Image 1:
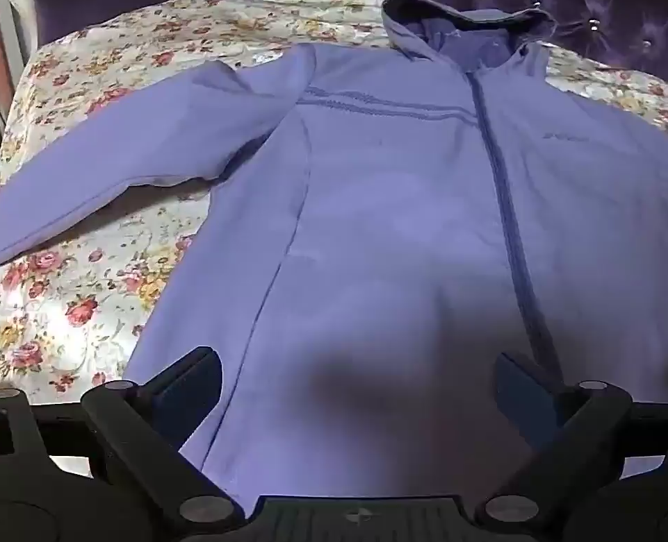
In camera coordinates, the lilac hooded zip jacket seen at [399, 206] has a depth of 348 mm.
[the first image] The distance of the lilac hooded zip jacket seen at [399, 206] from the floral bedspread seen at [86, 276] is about 229 mm.
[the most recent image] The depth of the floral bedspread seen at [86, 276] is 346 mm.
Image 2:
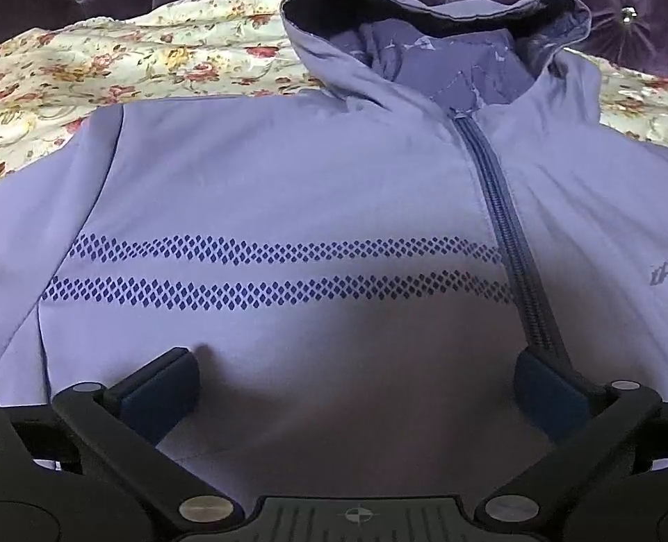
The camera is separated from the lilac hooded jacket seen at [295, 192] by 200 mm.
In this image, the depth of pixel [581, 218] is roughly 203 mm.
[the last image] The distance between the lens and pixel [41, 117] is 267 mm.
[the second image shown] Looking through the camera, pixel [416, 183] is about 210 mm away.
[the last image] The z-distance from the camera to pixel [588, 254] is 189 mm.
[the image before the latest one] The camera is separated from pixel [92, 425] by 85 mm.
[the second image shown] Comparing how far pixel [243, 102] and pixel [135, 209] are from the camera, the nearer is pixel [135, 209].
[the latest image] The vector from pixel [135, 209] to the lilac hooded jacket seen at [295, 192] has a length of 62 mm.
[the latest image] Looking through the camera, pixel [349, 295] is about 164 mm away.
